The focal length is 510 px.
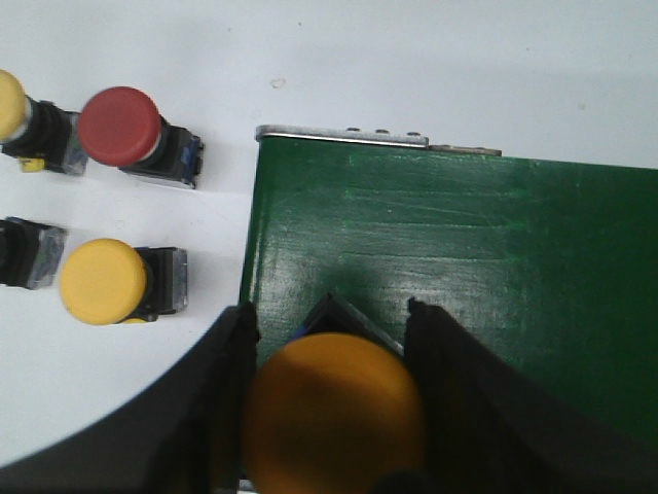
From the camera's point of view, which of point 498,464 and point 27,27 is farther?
point 27,27

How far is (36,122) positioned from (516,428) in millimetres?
272

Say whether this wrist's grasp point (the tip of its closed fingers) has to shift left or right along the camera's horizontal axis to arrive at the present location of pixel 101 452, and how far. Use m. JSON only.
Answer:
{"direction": "left", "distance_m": 0.026}

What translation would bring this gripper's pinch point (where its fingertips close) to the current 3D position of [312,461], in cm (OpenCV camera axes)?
(-0.3, 1.3, -1.7)

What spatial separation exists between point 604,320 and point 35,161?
0.288m

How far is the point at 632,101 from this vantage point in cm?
30.0

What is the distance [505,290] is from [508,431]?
0.551ft

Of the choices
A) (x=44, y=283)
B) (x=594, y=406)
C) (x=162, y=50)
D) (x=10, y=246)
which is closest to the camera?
(x=594, y=406)

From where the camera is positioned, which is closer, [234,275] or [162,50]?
[234,275]

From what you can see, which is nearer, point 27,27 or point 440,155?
point 440,155

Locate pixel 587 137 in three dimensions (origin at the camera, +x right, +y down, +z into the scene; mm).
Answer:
(150, -52, 298)

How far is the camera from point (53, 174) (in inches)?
12.12

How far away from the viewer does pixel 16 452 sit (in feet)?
0.951

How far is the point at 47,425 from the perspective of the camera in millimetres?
291

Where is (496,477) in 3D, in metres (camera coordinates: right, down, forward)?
(0.021, 0.032, 0.065)

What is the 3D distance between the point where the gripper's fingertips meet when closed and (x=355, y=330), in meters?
0.058

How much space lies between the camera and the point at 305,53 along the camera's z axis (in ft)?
1.028

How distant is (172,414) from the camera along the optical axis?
0.070 metres

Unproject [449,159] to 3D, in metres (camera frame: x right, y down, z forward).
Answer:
(0.054, -0.031, 0.231)

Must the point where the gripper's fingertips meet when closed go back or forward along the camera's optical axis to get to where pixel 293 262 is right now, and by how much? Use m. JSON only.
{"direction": "forward", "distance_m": 0.112}

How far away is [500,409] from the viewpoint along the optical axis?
0.070 m

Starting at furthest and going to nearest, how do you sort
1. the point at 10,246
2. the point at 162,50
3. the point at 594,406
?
the point at 162,50 > the point at 10,246 > the point at 594,406

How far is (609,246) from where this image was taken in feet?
0.731

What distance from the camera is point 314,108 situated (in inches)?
12.14

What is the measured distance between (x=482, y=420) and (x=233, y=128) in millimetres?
265

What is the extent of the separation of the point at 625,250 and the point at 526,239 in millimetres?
42

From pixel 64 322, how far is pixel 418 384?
258 mm
